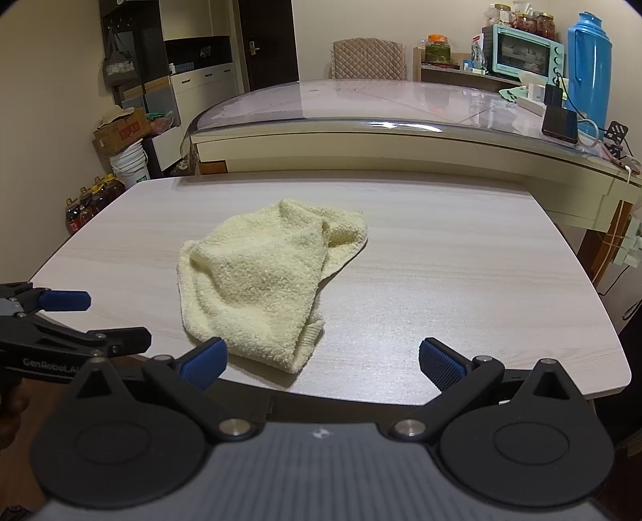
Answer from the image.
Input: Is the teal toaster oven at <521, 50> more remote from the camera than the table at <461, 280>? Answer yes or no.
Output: Yes
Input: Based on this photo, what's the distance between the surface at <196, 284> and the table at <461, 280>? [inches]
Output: 10.3
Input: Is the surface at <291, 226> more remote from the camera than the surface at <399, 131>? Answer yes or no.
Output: No
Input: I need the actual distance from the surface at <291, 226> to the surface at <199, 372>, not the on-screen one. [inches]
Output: 9.4
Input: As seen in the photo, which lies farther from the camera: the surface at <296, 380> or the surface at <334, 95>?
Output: surface at <334, 95>
